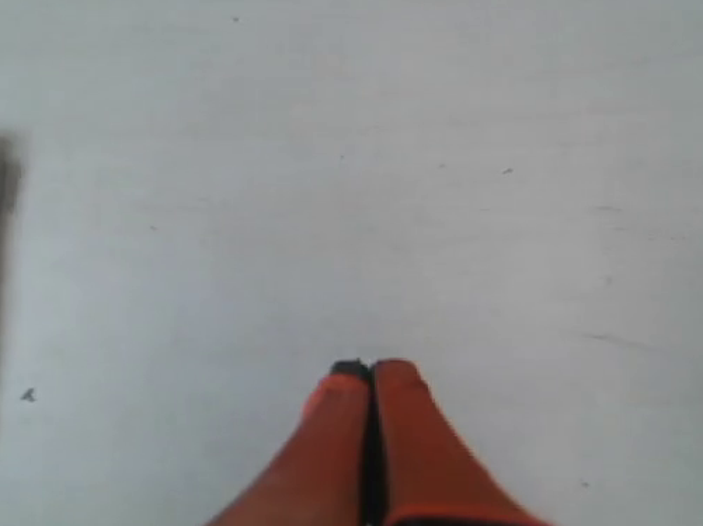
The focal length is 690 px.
Operator: distance from camera to point (160, 246) in m? Tell me briefly.
Robot: Roughly 0.240 metres from the viewpoint.
Operator: I want to know how far point (416, 49) is from the camera. Give it in m. Tell me briefly.
Robot: Somewhere near 0.228 metres.
Operator: Where along the depth axis is point (72, 424), counting from the camera in m? Answer in a sentence.
Robot: That's 0.244 metres.
Operator: how far away is point (222, 330) from the camera in this shot
Give it in m. Answer in a sentence.
Robot: The camera is 0.237 metres from point (222, 330).
Operator: Distance of point (540, 305) from the lens in m? Tell me briefly.
Robot: About 0.224 metres from the camera.
Operator: What's the straight distance from point (416, 49) over to point (351, 292) in m? Answer in a sentence.
Robot: It's about 0.084 metres.
Operator: What distance is point (497, 105) from the camera at in m? Answer in a sentence.
Robot: I'd estimate 0.225 metres.
